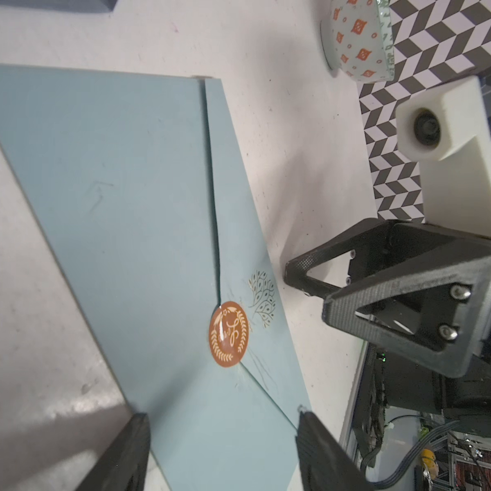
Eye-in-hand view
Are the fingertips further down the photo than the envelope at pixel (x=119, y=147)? Yes.
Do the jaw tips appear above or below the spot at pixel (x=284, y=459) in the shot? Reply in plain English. The jaw tips appear above the spot at pixel (x=284, y=459) in the shot.
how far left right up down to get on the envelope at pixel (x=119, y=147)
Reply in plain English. Approximately 0.033 metres to the left and 0.078 metres up.
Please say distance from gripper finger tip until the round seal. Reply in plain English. About 0.052 metres from the round seal.
